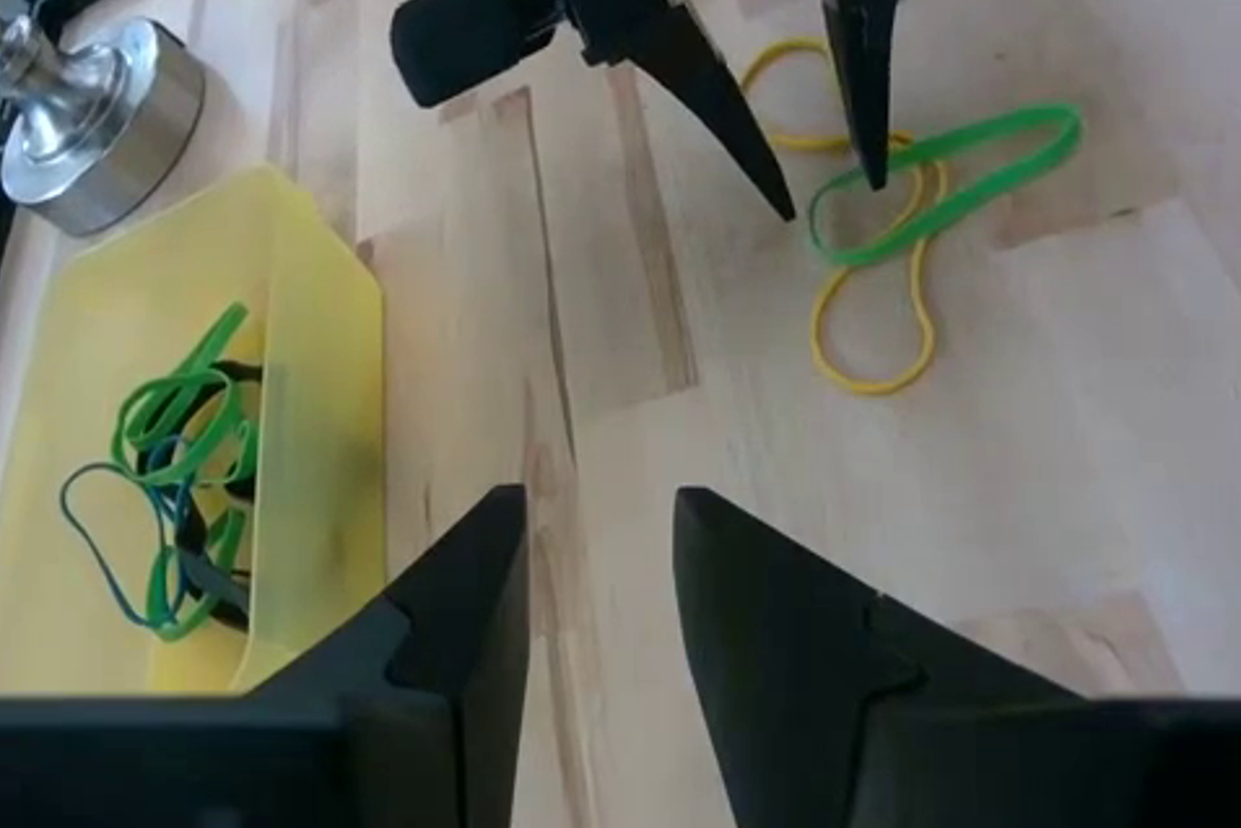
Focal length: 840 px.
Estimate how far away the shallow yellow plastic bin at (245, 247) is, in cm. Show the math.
True span ≈ 13.8 cm
Opposite edges: (16, 432), (380, 432)
Span in pixels = 380 - 16 = 364 px
Distance = focal length × true span / span in pixels = 840 × 13.8 / 364 = 31.8 cm
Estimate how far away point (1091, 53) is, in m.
0.236
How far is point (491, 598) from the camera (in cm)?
7.4
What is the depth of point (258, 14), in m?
0.475
